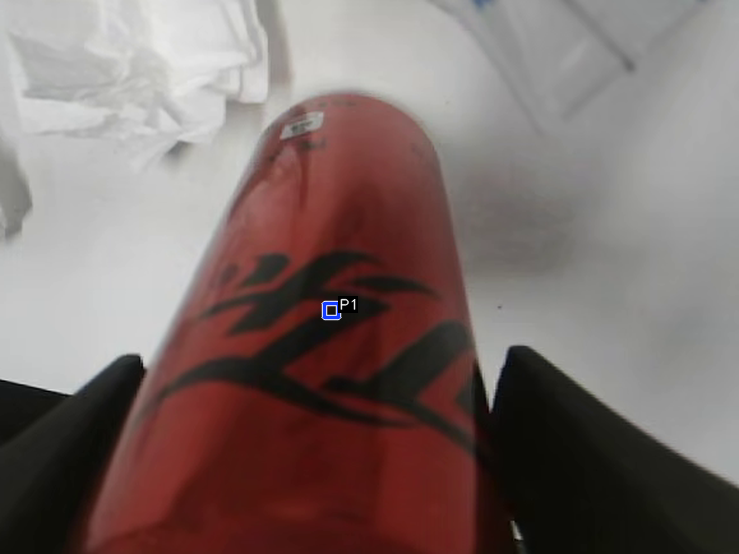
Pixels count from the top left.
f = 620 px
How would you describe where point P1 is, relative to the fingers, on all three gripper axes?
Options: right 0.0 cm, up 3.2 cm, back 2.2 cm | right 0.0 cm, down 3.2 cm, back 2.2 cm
right 0.0 cm, up 3.2 cm, back 2.2 cm
